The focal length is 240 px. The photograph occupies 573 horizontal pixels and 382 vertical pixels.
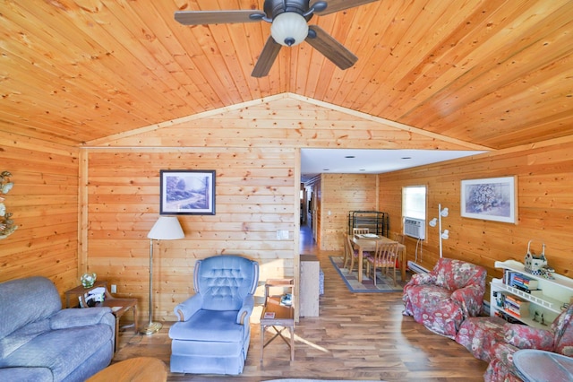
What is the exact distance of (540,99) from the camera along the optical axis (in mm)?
2055

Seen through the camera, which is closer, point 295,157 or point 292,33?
point 292,33

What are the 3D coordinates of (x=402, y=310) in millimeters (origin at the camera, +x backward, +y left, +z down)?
(-3674, -1774, 1829)

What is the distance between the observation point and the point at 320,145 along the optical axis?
10.9 ft

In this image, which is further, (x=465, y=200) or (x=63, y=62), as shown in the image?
(x=465, y=200)

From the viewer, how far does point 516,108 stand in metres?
2.27

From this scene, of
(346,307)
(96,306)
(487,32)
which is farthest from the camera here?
(346,307)

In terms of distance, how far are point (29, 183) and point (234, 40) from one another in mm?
2854

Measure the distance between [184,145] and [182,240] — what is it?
51.7 inches

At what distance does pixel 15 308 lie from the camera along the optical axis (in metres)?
2.18

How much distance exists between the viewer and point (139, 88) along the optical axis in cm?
229

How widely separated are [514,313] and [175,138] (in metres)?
4.71

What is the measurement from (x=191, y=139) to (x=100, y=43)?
5.61 ft

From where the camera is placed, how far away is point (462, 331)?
9.35 ft

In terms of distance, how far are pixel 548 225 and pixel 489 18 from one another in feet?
8.80

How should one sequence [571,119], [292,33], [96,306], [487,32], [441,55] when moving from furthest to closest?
[96,306] → [571,119] → [441,55] → [487,32] → [292,33]

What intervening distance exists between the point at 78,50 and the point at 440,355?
431 centimetres

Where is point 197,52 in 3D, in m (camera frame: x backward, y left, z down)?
(-1.94, 0.72, -1.12)

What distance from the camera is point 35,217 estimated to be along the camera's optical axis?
277 centimetres

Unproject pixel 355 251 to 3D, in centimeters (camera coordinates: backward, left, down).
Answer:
(-573, -166, 144)

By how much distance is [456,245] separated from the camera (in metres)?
4.14

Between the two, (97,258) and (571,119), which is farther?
(97,258)

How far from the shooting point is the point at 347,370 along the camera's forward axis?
243 cm
